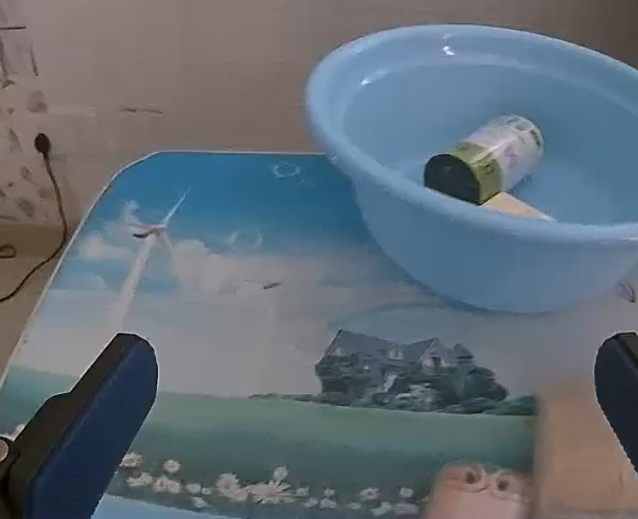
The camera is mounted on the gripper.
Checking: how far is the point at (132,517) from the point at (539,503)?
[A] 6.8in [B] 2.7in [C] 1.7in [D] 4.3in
[A] 6.8in
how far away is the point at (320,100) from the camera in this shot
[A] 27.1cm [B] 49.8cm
[A] 27.1cm
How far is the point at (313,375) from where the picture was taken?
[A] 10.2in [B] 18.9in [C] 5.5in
[A] 10.2in
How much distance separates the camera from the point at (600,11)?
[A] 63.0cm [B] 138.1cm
[A] 63.0cm
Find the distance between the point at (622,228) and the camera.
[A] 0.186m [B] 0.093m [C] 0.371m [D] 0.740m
[A] 0.186m
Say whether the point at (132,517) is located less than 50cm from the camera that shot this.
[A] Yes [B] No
[A] Yes
